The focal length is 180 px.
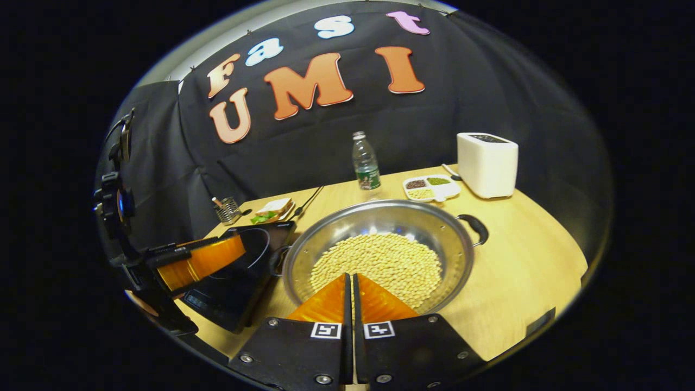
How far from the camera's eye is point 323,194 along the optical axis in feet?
2.043

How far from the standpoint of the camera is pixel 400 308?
3.30 inches

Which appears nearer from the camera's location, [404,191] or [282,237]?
[282,237]

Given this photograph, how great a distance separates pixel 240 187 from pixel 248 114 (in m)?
0.448

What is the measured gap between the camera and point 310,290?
0.218 meters

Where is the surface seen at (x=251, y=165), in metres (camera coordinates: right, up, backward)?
(-0.481, 0.189, -0.745)

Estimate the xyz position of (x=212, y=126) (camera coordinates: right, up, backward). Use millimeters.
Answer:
(-746, 450, -634)

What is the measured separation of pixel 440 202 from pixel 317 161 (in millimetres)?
524

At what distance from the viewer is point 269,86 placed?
1.770 ft

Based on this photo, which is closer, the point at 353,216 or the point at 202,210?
the point at 353,216

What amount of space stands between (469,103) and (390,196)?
612 mm

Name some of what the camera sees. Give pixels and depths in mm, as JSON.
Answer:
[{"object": "toaster", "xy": [486, 165], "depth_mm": 286}, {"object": "cooktop", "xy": [239, 283], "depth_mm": 222}]

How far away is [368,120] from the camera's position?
1.998 feet

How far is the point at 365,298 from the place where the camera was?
0.329ft

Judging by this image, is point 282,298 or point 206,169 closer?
point 282,298

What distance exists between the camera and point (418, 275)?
20.4 cm

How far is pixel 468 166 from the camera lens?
0.377 m

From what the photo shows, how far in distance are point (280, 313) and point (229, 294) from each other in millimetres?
95
